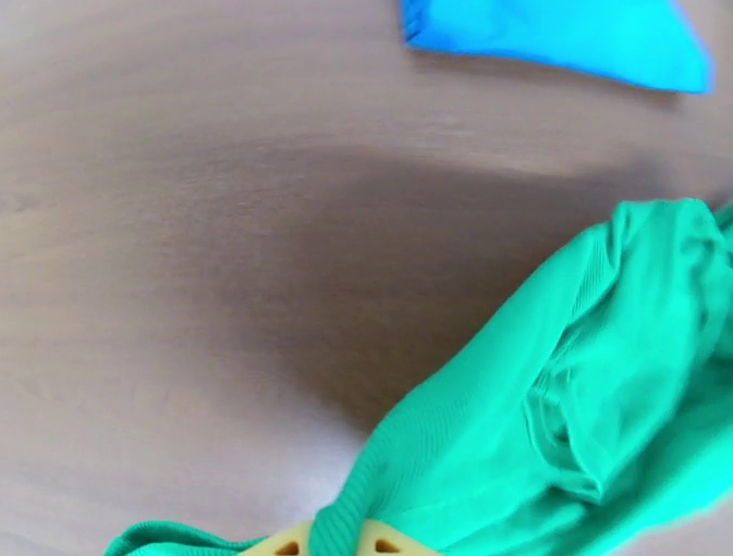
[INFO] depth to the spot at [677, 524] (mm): 246
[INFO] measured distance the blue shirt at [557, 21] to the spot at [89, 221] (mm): 324
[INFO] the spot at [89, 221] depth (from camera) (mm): 254
